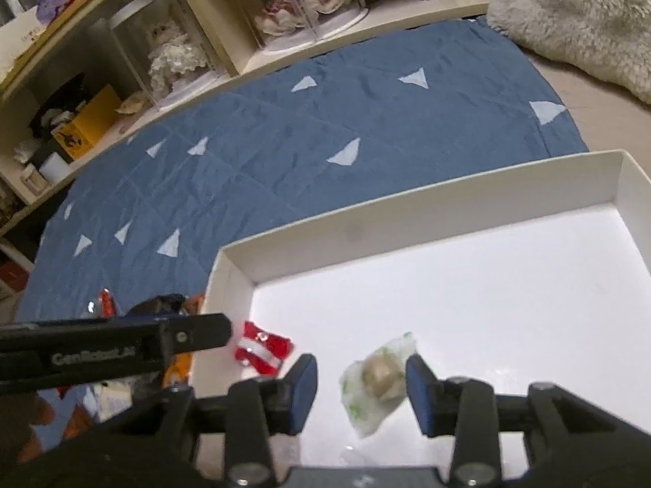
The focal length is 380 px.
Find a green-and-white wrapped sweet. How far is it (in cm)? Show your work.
Position in the image: (379, 385)
Edges: (367, 355), (398, 407)
Size in pixels = √((398 - 367)² + (407 - 355)²) = 61 px
Actual size ≈ 3.7 cm
Distance = focal length × actual size / size in pixels = 380 × 3.7 / 61 = 23.0 cm
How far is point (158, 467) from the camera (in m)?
0.053
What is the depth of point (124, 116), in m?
0.710
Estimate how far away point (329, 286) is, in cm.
29.4
